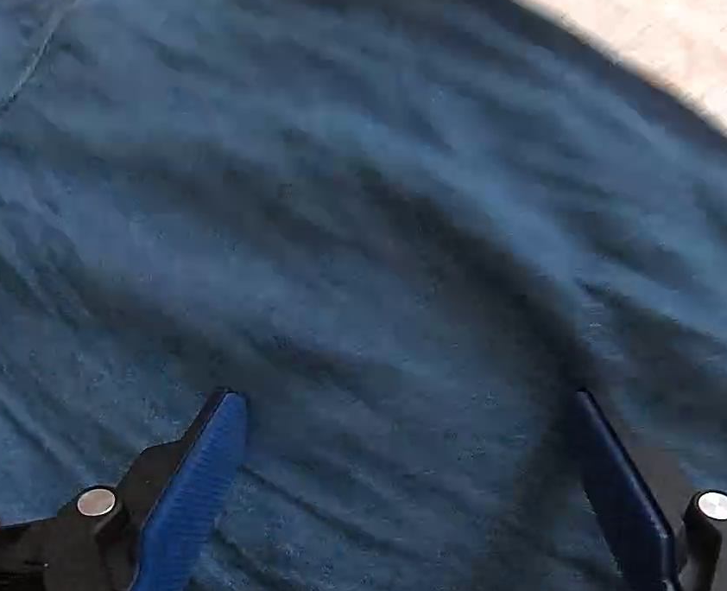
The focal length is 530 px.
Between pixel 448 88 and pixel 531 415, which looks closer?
pixel 531 415

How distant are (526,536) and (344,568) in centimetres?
4.2

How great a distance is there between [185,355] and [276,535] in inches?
1.99

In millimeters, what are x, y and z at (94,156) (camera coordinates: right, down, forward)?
(-91, -45, 158)

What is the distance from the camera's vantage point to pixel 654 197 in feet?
0.440

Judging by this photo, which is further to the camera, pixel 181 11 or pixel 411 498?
pixel 181 11

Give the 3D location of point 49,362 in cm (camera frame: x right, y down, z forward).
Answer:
(-9.1, 2.0, 13.5)

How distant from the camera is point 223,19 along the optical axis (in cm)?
17.3

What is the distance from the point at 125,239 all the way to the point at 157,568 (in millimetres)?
103

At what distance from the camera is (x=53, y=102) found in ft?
0.553

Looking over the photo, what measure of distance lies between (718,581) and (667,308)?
0.269 ft

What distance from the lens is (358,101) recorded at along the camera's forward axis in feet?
0.510

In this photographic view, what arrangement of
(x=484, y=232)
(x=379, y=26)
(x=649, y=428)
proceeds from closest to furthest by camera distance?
(x=649, y=428), (x=484, y=232), (x=379, y=26)

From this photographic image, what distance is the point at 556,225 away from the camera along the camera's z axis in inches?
5.27

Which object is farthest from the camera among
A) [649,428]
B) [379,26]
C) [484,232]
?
[379,26]

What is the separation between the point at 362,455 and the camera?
11.9 centimetres

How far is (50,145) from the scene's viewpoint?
0.162 meters

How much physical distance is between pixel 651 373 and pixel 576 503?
0.119ft

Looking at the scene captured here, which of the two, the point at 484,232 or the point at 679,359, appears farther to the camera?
the point at 484,232

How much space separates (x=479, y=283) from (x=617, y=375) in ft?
0.136

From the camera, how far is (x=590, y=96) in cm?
15.0

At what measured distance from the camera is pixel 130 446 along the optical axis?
12.5cm

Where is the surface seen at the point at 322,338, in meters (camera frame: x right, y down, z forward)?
(-0.010, 0.010, 0.130)
